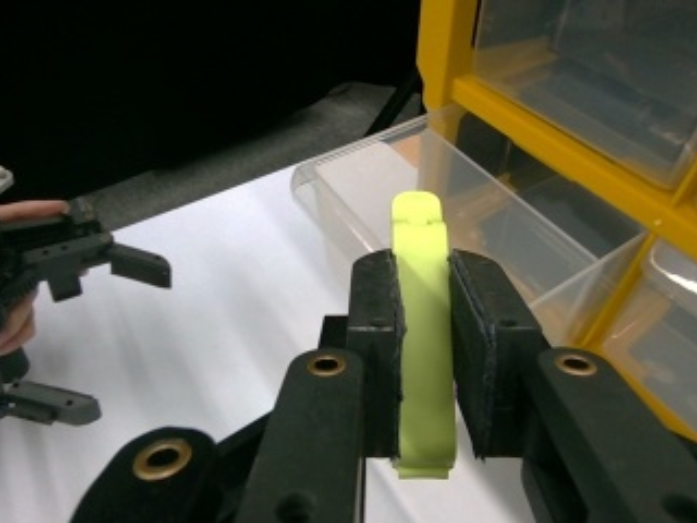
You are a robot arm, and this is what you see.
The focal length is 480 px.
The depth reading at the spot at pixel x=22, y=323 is 12.0 in.
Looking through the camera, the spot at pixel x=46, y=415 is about 9.6 in away.
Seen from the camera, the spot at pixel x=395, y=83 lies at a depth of 66.9 in.
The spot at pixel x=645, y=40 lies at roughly 6.2 in from the camera.
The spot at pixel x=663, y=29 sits 6.0 in from the camera.
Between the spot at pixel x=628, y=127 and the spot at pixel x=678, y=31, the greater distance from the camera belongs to the spot at pixel x=628, y=127.
